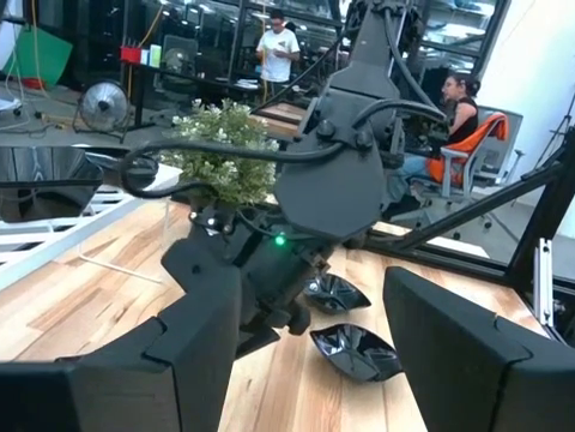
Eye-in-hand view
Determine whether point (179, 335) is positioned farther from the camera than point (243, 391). No
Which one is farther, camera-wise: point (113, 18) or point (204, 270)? Point (113, 18)
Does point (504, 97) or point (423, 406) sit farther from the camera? Point (504, 97)
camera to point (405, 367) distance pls 94 millimetres
